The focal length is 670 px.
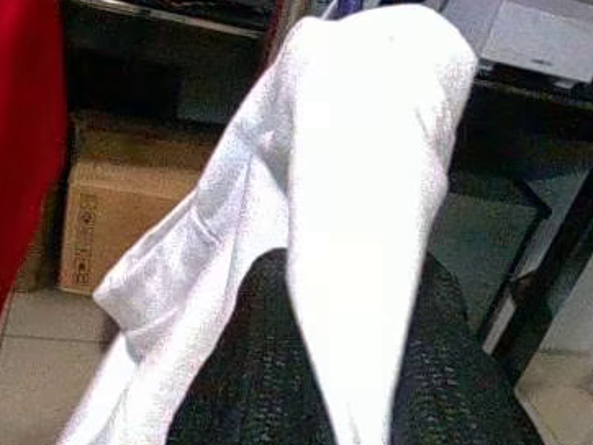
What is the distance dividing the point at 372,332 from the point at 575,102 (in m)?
1.00

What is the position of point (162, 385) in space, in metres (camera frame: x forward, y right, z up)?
(0.113, -0.023, -0.028)

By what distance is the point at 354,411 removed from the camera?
0.209 ft

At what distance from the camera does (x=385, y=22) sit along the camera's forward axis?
3.84 inches

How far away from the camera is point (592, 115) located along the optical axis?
98.5 cm

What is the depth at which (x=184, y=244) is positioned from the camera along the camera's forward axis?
6.07 inches

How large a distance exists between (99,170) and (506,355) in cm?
80.8

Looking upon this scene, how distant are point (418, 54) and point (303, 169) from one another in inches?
1.05

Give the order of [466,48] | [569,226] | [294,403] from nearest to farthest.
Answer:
1. [294,403]
2. [466,48]
3. [569,226]

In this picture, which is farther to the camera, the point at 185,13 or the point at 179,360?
the point at 185,13

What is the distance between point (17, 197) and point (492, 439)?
0.48 metres

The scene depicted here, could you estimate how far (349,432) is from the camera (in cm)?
6.3

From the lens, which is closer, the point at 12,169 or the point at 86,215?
the point at 12,169

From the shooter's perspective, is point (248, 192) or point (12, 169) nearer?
point (248, 192)

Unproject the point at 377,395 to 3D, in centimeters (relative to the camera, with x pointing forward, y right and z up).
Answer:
(6.5, 0.8, -1.7)

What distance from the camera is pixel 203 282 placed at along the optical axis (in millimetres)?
118

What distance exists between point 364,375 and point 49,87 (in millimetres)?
473

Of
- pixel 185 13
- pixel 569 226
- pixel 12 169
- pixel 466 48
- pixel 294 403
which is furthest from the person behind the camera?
pixel 569 226

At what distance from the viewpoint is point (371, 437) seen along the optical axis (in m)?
0.06

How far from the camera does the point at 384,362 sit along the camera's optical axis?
66mm

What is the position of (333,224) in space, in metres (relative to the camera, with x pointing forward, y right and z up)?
(0.072, 0.004, 0.000)

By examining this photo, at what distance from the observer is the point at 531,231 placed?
124.2cm
